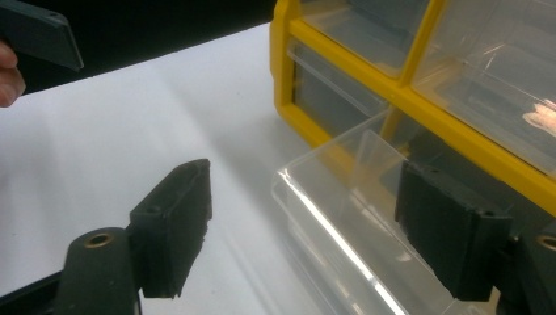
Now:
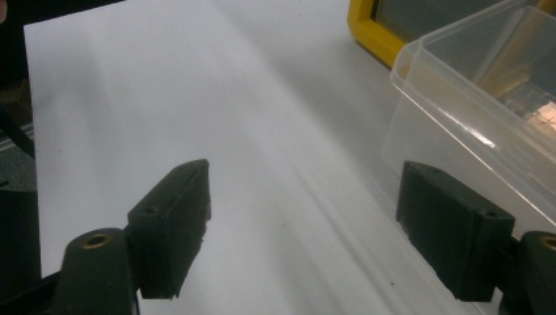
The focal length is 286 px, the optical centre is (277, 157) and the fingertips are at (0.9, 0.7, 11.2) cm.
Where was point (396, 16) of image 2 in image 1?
[312, 99]
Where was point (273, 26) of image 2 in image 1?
[214, 104]
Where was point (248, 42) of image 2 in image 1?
[192, 120]
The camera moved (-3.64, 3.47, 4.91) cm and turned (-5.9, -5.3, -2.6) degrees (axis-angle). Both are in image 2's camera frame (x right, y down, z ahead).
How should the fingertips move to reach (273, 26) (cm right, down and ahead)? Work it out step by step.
Same point in image 1: (214, 104)
Lens distortion: small
With the camera's turn undone = (214, 104) rotated by (5.9, 5.3, 2.6) degrees = (243, 72)
Parallax in y = 72 - 26 = 46 px
Pixels from centre = 72 - 157 = -85 px
Depth = (focal length × move down - pixels from centre × move ahead) / parallax = (286 × 3.47 - (-85) × 4.91) / 46 = (992.42 - (-417.35)) / 46 = 1409.77 / 46 = 30.6 cm
Right of the camera = (x - centre x) × depth / focal length = (273 - 277) × 30.6 / 286 = -0.4 cm
Down from the camera = (y - centre y) × depth / focal length = (26 - 157) × 30.6 / 286 = -14.0 cm
From the fingertips = (right, down, depth) - fingertips = (-0.4, -14.0, 30.6) - (0.9, 0.7, 11.2) = (-1.3, -14.7, 19.4) cm
Between the fingers? no
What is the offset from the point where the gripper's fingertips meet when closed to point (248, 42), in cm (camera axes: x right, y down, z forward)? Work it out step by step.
Same point in image 1: (192, 120)
Lens distortion: small
With the camera's turn undone = (192, 120) rotated by (5.9, 5.3, 2.6) degrees = (221, 87)
Parallax in y = 87 - 42 = 45 px
Pixels from centre = 87 - 157 = -70 px
Depth = (focal length × move down - pixels from centre × move ahead) / parallax = (286 × 3.47 - (-70) × 4.91) / 45 = (992.42 - (-343.7)) / 45 = 1336.12 / 45 = 29.7 cm
Right of the camera = (x - centre x) × depth / focal length = (248 - 277) × 29.7 / 286 = -3.0 cm
Down from the camera = (y - centre y) × depth / focal length = (42 - 157) × 29.7 / 286 = -11.9 cm
From the fingertips = (right, down, depth) - fingertips = (-3.0, -11.9, 29.7) - (0.9, 0.7, 11.2) = (-3.9, -12.6, 18.5) cm
Between the fingers? no
